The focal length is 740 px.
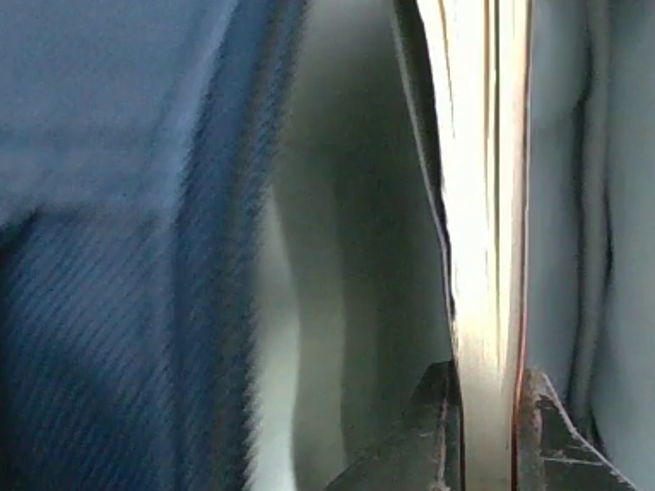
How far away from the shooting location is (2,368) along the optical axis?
0.318 feet

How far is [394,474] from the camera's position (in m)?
0.088

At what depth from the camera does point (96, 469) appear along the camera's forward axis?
0.095 metres

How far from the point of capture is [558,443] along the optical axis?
95 mm

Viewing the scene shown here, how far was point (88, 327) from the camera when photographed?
93mm

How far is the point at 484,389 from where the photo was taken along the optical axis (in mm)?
111
